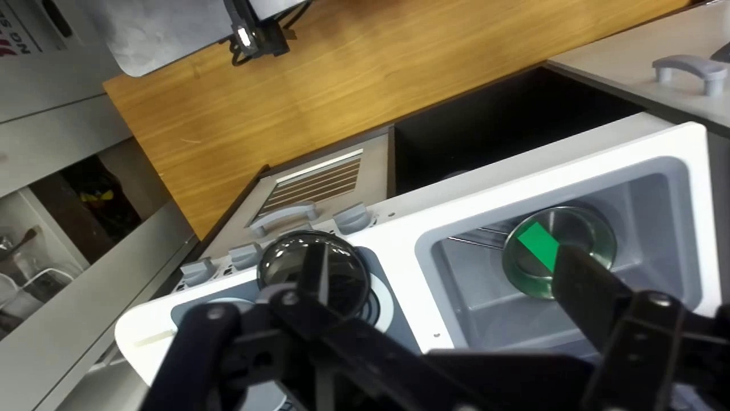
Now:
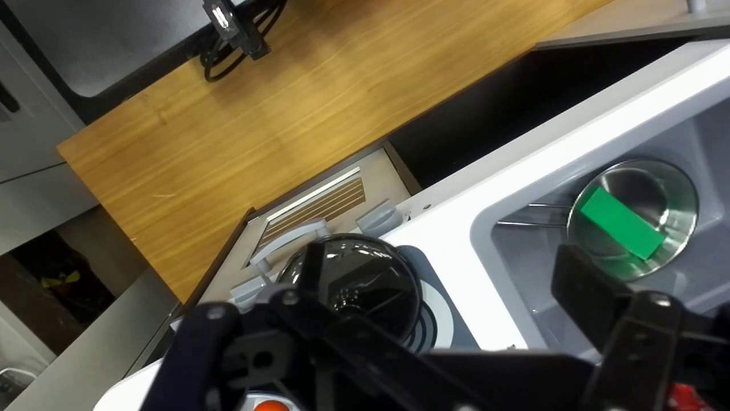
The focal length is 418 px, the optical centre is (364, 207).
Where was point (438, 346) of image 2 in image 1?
[379, 325]
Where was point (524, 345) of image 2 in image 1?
[448, 334]
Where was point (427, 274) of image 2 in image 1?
[376, 270]
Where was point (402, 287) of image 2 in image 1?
[355, 276]
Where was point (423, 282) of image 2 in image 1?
[372, 275]
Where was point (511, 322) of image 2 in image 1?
[439, 316]
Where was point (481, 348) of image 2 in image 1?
[413, 333]
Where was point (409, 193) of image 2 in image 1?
[387, 193]
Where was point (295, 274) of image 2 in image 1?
[279, 251]
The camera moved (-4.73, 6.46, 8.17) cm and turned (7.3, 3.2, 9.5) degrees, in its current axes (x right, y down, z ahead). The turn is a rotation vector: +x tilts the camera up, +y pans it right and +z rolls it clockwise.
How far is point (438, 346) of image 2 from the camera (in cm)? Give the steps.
In image 1: (379, 325)
Lens distortion: small
With the camera's turn undone = (379, 325) rotated by (-7.3, -3.2, -9.5) degrees = (381, 382)
Parallax in x = 381 - 438 = -57 px
Pixels from centre = 381 - 364 = 17 px
Depth = (focal length * move right - pixels from centre * move ahead) / parallax = (418 * (-4.73) - 17 * 8.17) / (-57) = (-1977.14 - 138.89) / (-57) = -2116.03 / (-57) = 37.1 cm
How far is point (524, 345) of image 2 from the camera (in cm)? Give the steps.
In image 1: (448, 334)
Lens distortion: small
With the camera's turn undone = (448, 334) rotated by (-7.3, -3.2, -9.5) degrees = (452, 378)
Parallax in x = 452 - 524 = -72 px
Pixels from centre = 452 - 364 = 88 px
Depth = (focal length * move right - pixels from centre * move ahead) / parallax = (418 * (-4.73) - 88 * 8.17) / (-72) = (-1977.14 - 718.96) / (-72) = -2696.1 / (-72) = 37.4 cm
